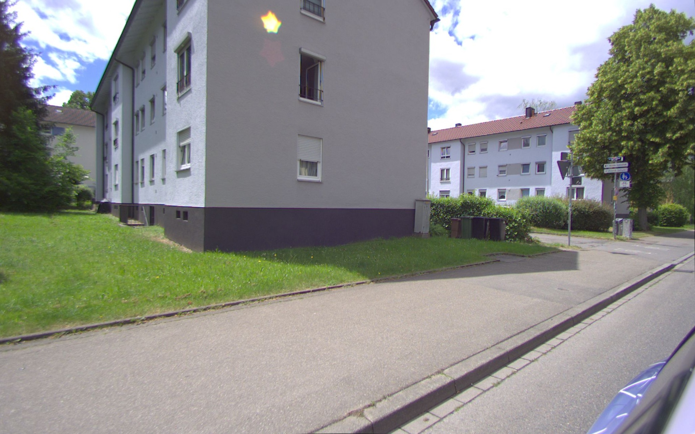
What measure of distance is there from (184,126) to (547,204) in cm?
2062

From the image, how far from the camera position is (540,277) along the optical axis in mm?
7362

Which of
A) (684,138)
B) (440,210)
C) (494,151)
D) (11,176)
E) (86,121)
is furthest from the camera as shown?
(86,121)

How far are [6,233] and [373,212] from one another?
11469 millimetres

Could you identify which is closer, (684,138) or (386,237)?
(386,237)

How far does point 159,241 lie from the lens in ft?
37.4

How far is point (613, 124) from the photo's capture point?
26674 mm

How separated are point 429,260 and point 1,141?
91.1 ft

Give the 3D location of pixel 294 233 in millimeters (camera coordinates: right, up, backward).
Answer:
(-1519, -610, -11353)

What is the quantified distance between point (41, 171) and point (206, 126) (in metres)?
21.1

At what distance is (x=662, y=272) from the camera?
9.29 metres

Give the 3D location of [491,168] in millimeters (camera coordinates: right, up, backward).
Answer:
(16491, 4734, -39955)

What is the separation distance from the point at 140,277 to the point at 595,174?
110 ft

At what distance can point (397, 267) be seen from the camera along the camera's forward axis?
7451 mm

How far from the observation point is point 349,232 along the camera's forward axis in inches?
504

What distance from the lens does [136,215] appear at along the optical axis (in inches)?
796

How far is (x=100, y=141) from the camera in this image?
31.6 meters

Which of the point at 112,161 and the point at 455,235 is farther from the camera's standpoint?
the point at 112,161

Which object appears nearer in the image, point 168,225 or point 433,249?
point 433,249

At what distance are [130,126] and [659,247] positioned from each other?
26.9 metres

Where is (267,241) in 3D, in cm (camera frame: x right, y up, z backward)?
(-225, -83, -1077)

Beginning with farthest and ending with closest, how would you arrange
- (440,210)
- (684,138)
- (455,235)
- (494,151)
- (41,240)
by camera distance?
(494,151) → (684,138) → (440,210) → (455,235) → (41,240)

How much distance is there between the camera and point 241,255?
8.74 metres
